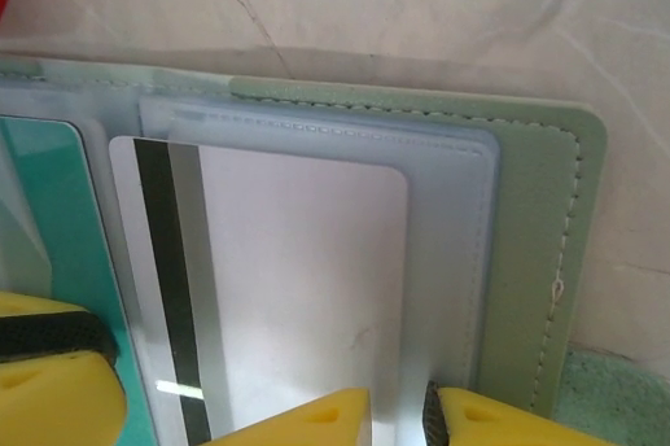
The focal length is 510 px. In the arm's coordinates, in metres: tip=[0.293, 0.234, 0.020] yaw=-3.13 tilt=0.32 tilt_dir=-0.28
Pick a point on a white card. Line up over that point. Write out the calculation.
White card: at (309, 285)
Where the gripper would land: (405, 403)
Error right in the picture ≈ -0.018 m
Error up in the picture ≈ 0.023 m
Picture right, in the arm's axes = (cos(yaw), sin(yaw)) = (cos(-3.13), sin(-3.13)) = (-1.000, -0.012)
Picture up, in the arm's axes = (-sin(yaw), cos(yaw)) = (0.012, -1.000)
Move = error right × picture right + error up × picture up = -0.018 × (-1.000, -0.012) + 0.023 × (0.012, -1.000) = (0.018, -0.023) m
Target = tip + move = (0.293, 0.234) + (0.018, -0.023) = (0.311, 0.211) m
Length of the move = √(0.018² + (-0.023)²) = 0.029 m
Lined up to begin with (within 0.02 m)? 0.029 ≥ 0.02, so no
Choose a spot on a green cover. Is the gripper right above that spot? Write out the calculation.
Green cover: at (535, 245)
Where the gripper would land: (405, 403)
Error right in the picture ≈ 0.020 m
Error up in the picture ≈ 0.034 m
Picture right, in the arm's axes = (cos(yaw), sin(yaw)) = (cos(-3.13), sin(-3.13)) = (-1.000, -0.012)
Picture up, in the arm's axes = (-sin(yaw), cos(yaw)) = (0.012, -1.000)
Move = error right × picture right + error up × picture up = 0.020 × (-1.000, -0.012) + 0.034 × (0.012, -1.000) = (-0.020, -0.034) m
Target = tip + move = (0.293, 0.234) + (-0.020, -0.034) = (0.273, 0.200) m
Length of the move = √((-0.020)² + (-0.034)²) = 0.039 m
Lined up (within 0.02 m)? 0.039 ≥ 0.02, so no
